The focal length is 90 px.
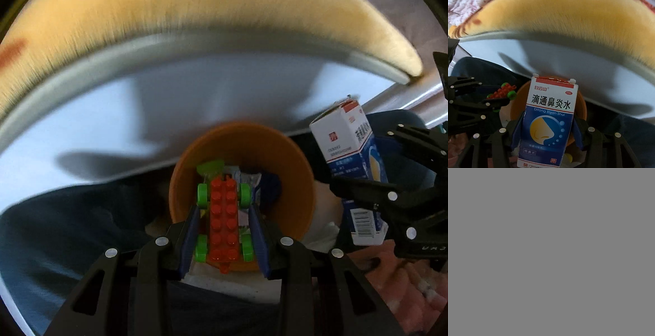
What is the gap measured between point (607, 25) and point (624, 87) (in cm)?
18.7

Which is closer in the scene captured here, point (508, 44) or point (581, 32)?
point (581, 32)

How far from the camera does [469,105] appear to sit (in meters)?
0.09

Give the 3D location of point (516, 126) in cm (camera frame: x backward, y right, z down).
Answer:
(-7.9, -3.3, 4.1)

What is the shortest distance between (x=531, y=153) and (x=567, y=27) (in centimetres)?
15.3

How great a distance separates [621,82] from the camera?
0.18 metres

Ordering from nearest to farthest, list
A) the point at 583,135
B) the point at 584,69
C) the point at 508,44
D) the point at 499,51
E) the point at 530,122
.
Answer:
1. the point at 583,135
2. the point at 530,122
3. the point at 584,69
4. the point at 508,44
5. the point at 499,51

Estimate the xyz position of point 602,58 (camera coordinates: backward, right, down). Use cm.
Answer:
(-14.9, 9.3, -4.8)

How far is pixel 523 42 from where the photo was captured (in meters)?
0.22

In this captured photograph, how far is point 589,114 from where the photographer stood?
430mm

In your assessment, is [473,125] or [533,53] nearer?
[473,125]

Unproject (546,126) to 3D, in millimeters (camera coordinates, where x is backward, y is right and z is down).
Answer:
(-90, -5, 44)

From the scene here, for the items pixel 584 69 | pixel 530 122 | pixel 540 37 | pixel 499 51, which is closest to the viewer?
pixel 530 122

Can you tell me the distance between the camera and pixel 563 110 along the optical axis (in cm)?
9.4

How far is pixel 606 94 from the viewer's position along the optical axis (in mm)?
284

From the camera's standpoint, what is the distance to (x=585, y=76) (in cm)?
25.3

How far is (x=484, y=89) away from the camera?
0.14 meters

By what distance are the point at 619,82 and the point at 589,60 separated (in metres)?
0.10

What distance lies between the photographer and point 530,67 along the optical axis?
0.39 m

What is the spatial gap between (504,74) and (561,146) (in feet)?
1.13

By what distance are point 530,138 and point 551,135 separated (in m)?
0.02

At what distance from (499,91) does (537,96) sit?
4.22 inches

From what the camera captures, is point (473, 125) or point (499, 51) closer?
point (473, 125)
